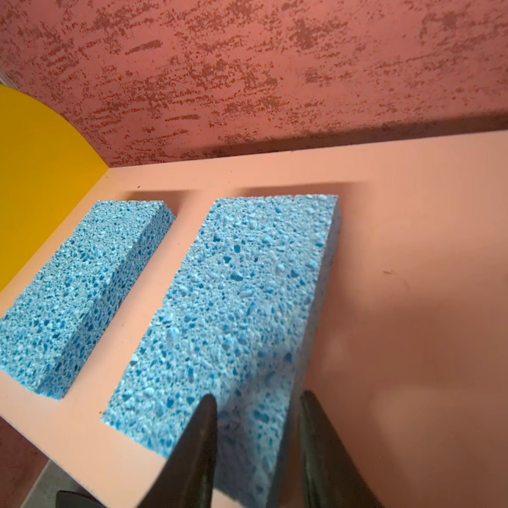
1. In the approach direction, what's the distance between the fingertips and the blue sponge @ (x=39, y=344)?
55mm
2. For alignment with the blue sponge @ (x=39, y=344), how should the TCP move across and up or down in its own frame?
114mm left / 27mm down
